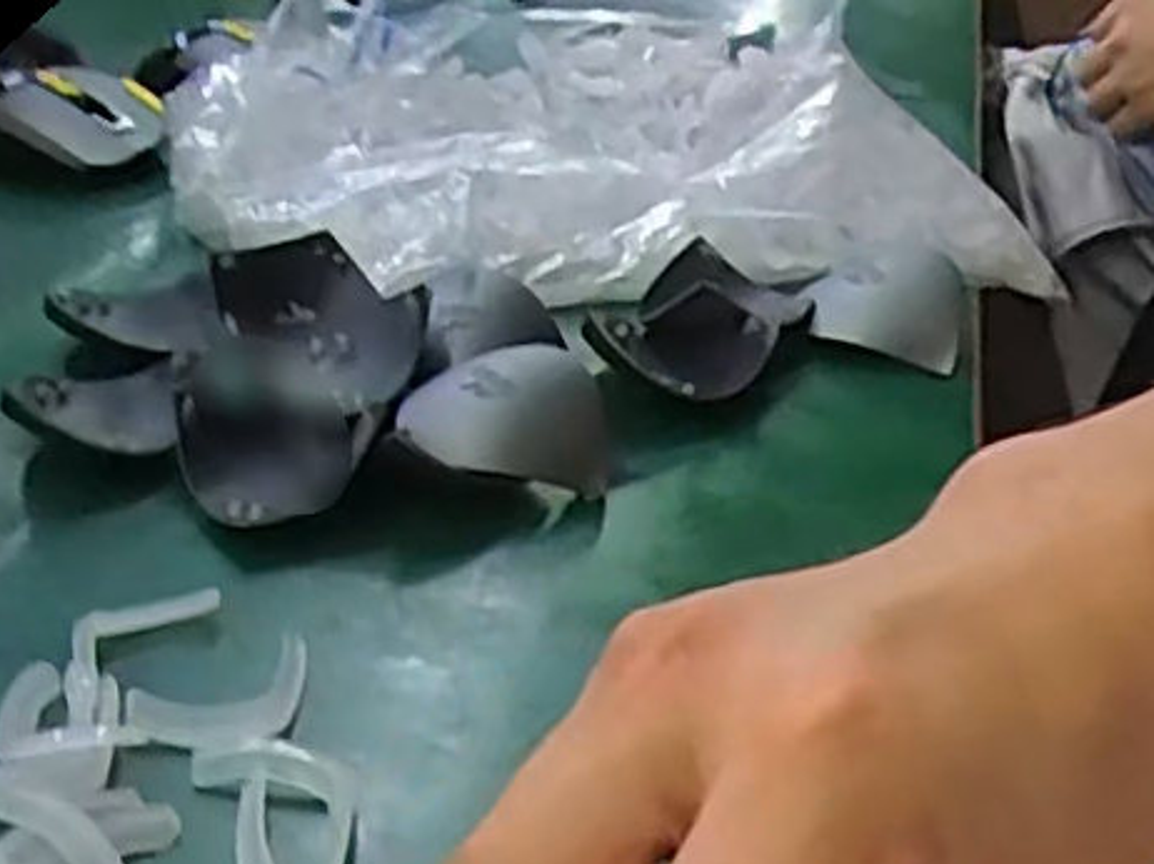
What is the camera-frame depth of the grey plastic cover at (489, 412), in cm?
39.7
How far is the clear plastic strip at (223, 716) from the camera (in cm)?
31.4
